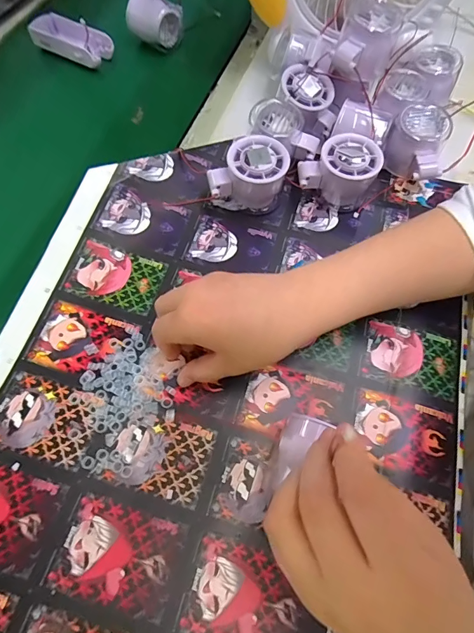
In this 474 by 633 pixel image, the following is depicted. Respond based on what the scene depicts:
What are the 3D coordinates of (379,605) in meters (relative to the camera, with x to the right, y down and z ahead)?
(0.060, 0.121, 0.164)

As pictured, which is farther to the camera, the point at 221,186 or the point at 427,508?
the point at 221,186

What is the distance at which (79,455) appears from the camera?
29.6 cm

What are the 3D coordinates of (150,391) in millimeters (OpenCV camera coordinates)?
(-70, 61, 316)

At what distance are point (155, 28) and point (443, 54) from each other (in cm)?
36.0

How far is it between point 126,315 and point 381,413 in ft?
0.77

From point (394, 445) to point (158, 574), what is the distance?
19.5 cm

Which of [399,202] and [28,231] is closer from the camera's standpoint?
[399,202]

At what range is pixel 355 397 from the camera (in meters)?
0.32

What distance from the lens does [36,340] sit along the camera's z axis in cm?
33.2

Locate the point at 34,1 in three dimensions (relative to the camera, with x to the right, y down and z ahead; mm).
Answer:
(-287, -447, 524)

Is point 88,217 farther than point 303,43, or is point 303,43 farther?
point 303,43

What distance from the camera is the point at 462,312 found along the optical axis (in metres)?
0.35

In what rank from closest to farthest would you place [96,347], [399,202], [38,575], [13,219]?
[38,575], [96,347], [399,202], [13,219]

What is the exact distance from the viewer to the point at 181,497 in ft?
0.94

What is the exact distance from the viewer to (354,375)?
1.071 ft

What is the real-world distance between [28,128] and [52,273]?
40.9 cm

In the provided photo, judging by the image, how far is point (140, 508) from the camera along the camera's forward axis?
283mm

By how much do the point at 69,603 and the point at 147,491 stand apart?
77 mm

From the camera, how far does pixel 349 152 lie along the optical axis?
14.18 inches

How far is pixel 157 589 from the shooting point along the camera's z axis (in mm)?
262

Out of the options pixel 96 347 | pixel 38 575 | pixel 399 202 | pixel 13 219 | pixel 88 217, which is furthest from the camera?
pixel 13 219

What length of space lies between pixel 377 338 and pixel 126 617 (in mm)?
276
